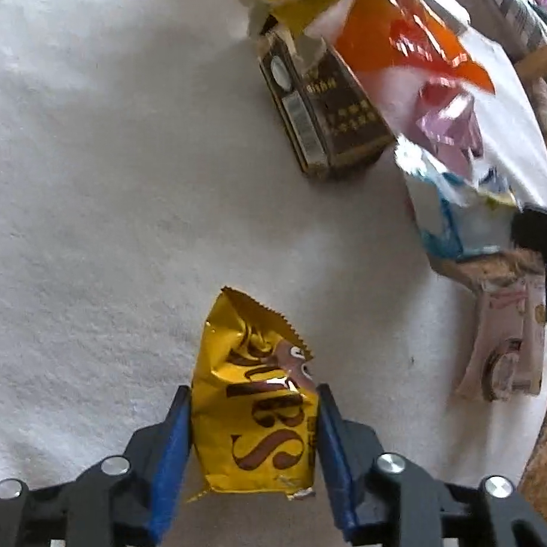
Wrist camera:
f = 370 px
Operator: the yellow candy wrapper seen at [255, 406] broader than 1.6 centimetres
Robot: Yes.
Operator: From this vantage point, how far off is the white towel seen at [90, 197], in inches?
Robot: Around 5.0 inches.
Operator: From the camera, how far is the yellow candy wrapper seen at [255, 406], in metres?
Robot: Around 0.100 metres.
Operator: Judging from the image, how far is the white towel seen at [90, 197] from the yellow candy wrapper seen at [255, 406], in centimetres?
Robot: Around 9.8 centimetres.
